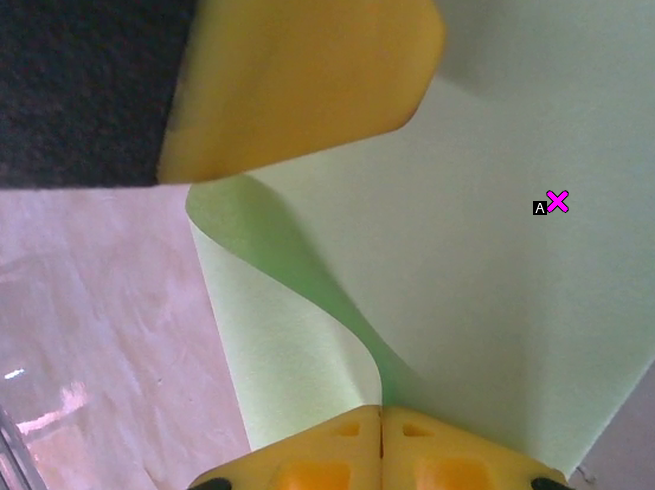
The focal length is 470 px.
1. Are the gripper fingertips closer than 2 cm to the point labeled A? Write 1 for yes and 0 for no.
0
